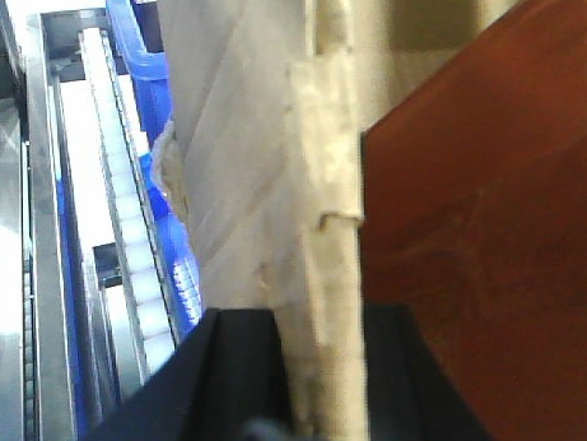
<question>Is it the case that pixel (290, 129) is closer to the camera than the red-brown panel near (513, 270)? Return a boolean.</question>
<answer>true</answer>
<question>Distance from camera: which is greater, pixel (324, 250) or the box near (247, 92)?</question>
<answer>the box near (247, 92)</answer>
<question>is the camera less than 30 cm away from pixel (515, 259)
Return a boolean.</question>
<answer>true</answer>
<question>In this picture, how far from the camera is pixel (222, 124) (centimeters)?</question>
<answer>14.3 cm</answer>
